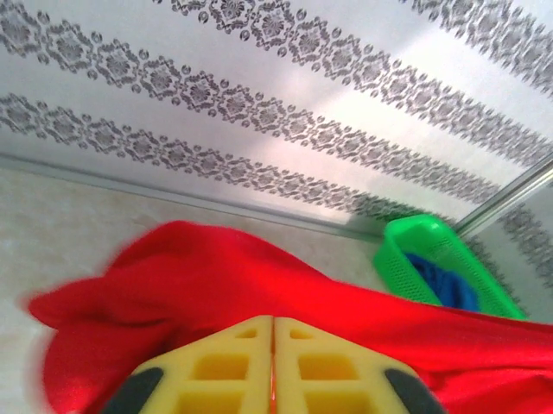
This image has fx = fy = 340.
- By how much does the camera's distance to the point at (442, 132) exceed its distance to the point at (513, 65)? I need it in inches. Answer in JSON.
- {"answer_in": 3.7}
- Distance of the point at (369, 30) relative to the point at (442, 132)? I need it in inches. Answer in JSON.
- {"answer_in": 10.9}
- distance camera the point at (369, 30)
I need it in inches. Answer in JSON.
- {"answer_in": 19.2}
